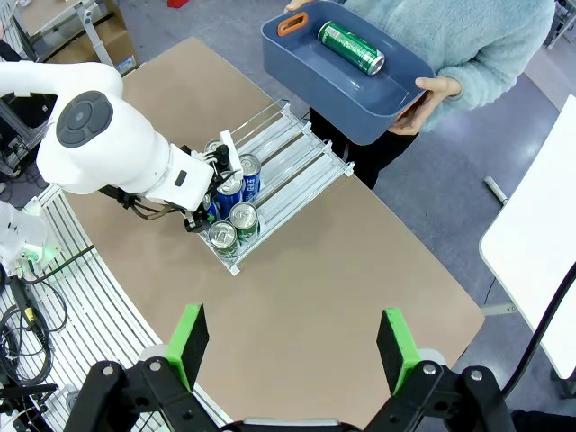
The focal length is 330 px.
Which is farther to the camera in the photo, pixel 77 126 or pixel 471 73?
pixel 471 73

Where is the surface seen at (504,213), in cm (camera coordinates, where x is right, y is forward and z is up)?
(63.0, 78.9, 3.3)

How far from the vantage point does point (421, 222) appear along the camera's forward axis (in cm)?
173.7

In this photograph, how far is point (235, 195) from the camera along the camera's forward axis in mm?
622

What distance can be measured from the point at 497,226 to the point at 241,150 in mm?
725

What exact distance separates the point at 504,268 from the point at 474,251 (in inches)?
43.55

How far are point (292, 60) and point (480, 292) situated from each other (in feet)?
5.702

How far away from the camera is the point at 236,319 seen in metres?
0.667

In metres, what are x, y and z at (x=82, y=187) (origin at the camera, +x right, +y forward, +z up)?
(-0.246, 0.336, 0.045)

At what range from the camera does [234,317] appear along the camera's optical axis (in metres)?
0.669

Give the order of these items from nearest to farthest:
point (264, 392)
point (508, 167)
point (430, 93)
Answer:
point (430, 93)
point (264, 392)
point (508, 167)

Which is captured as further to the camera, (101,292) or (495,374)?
(495,374)

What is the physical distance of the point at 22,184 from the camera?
1.605 metres

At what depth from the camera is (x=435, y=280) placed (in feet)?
2.348

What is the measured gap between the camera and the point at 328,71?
0.615m

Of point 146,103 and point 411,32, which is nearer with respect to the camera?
point 411,32

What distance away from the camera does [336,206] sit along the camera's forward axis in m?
0.751

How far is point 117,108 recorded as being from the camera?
288 millimetres

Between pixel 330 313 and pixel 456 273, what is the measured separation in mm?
1326

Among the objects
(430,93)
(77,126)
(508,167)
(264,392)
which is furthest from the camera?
(508,167)

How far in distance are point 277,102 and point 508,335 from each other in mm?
1866

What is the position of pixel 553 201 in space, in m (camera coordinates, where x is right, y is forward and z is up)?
(0.896, 0.822, 0.081)

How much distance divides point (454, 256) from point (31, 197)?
260.9 cm
